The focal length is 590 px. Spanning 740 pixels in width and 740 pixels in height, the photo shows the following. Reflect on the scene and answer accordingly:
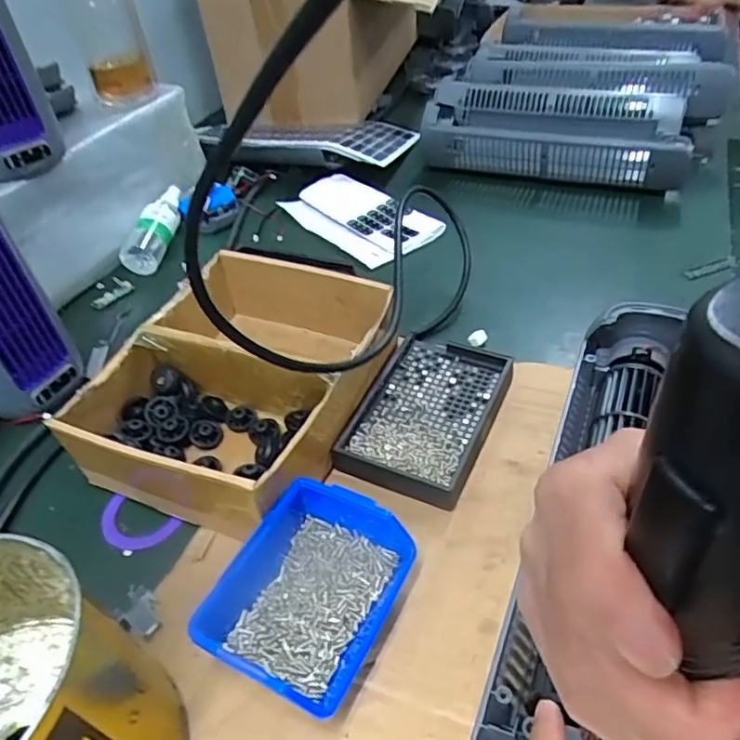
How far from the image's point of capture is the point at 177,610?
35.7 centimetres

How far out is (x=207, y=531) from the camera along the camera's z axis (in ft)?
1.290

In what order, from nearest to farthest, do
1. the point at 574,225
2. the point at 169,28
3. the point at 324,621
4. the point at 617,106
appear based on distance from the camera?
the point at 324,621, the point at 574,225, the point at 617,106, the point at 169,28

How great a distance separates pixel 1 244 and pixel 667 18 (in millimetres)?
1333

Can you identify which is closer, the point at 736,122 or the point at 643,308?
the point at 643,308

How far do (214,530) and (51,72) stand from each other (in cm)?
54.6

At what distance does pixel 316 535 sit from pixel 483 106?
0.629 m

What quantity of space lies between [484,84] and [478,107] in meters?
0.033

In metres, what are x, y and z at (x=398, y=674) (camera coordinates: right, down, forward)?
(0.015, 0.165, 0.322)

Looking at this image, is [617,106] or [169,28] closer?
[617,106]

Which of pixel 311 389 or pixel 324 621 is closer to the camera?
pixel 324 621

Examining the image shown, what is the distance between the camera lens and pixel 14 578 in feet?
0.941

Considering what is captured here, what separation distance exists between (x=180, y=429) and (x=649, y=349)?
1.099 feet

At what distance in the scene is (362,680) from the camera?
32.1 centimetres

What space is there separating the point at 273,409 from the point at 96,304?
10.71 inches

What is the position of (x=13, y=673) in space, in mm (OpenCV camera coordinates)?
(-175, 149, 292)

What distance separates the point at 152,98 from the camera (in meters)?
0.709

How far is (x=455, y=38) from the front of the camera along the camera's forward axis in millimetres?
1176

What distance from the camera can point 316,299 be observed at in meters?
0.497

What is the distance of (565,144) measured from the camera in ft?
2.205

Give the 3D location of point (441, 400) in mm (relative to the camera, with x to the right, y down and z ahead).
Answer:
(54, 23, 446)

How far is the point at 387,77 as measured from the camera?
0.919 m

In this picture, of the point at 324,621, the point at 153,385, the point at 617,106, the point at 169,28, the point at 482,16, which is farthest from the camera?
the point at 482,16
